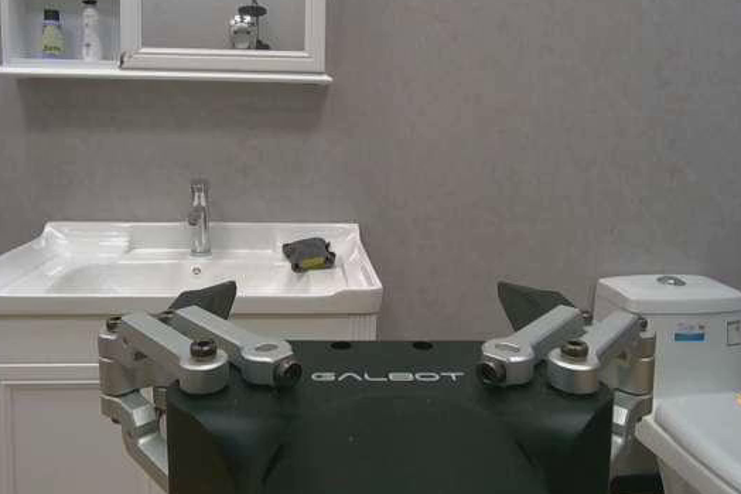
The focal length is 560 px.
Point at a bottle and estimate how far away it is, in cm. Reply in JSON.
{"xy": [91, 47], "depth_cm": 127.5}
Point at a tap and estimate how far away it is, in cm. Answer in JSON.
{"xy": [198, 217], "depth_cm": 128.9}
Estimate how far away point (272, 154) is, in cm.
130.3
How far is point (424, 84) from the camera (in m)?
1.056
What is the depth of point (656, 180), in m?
0.983
